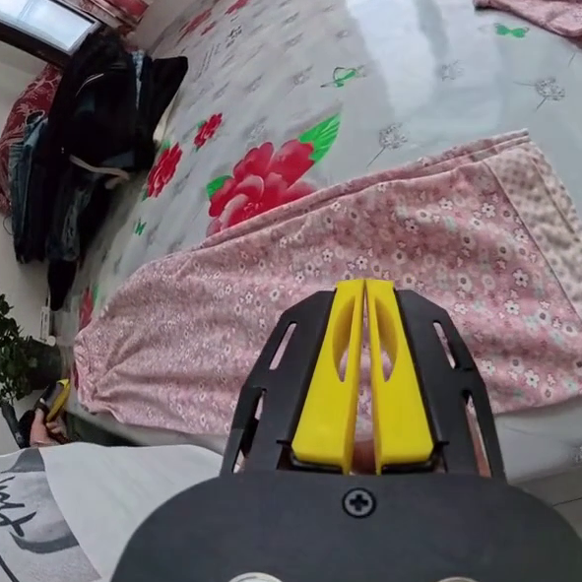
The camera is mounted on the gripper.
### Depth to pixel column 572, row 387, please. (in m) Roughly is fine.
0.13 m

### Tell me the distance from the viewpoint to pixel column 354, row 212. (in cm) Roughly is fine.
26 cm

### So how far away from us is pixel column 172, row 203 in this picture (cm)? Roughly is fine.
54 cm

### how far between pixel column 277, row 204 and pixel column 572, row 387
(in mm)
370 mm

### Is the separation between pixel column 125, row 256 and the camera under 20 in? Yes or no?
No

